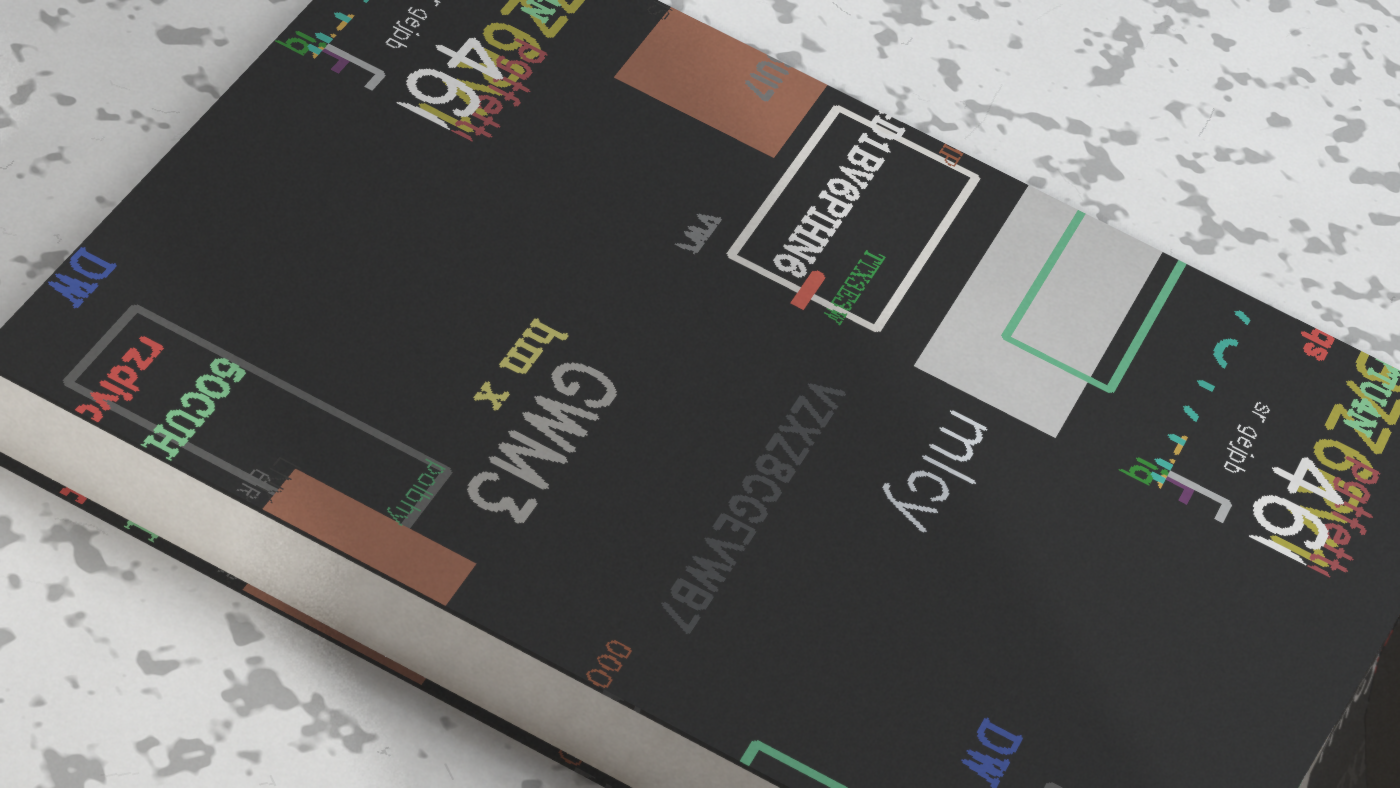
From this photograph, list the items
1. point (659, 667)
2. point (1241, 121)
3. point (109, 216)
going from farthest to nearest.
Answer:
point (1241, 121) > point (109, 216) > point (659, 667)

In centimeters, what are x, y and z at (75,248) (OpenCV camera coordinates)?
(-9.4, -2.2, 56.2)

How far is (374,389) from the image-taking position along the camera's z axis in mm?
531

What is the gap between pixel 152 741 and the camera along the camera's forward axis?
502mm

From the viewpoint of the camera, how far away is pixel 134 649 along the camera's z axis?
1.679ft

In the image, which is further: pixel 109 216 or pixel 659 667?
pixel 109 216

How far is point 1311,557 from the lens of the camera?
0.555m

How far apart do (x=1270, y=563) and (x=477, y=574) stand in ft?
0.400

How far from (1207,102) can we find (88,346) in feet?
0.733

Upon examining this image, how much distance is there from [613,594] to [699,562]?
0.049 ft

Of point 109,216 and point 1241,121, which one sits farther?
point 1241,121

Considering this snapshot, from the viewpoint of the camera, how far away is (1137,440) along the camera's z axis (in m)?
0.563

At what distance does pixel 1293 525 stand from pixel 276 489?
15.4 centimetres

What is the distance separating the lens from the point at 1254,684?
0.534 m

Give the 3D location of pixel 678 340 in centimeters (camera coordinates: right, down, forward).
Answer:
(-0.3, -0.8, 55.4)

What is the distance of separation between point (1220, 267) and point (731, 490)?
0.127 m

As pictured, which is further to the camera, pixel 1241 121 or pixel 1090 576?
pixel 1241 121

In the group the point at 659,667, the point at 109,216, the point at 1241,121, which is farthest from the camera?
the point at 1241,121

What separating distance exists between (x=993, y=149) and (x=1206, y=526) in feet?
0.334

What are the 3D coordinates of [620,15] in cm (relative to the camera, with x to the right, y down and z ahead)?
(-1.3, -6.1, 60.2)

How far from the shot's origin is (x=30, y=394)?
20.43 inches

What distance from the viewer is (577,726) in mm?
512

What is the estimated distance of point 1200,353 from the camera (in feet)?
1.905
